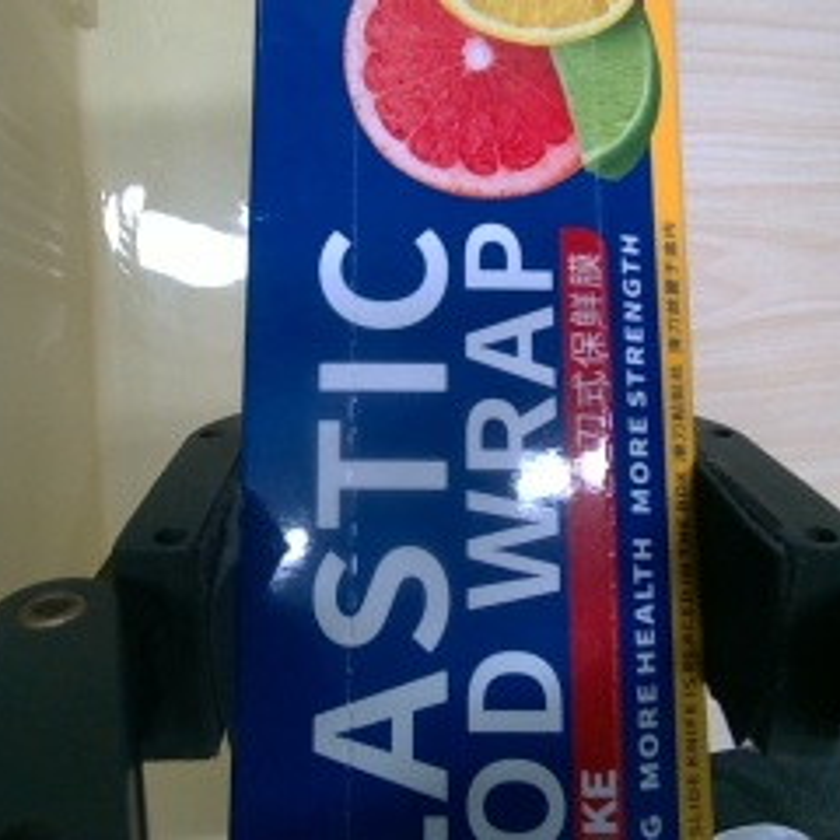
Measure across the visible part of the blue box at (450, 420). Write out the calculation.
Actual size ≈ 5.2 cm
Edges: (243, 420), (694, 420)
Size in the image = 694 - 243 = 451 px
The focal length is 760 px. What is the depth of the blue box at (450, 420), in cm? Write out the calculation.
Depth = focal length · actual size / size in the image = 760 · 5.2 / 451 = 8.8 cm
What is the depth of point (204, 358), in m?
0.331
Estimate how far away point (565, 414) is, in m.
0.087
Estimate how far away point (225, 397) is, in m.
0.333
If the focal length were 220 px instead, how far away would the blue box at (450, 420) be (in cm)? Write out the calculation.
Depth = focal length · actual size / size in the image = 220 · 5.2 / 451 = 2.5 cm
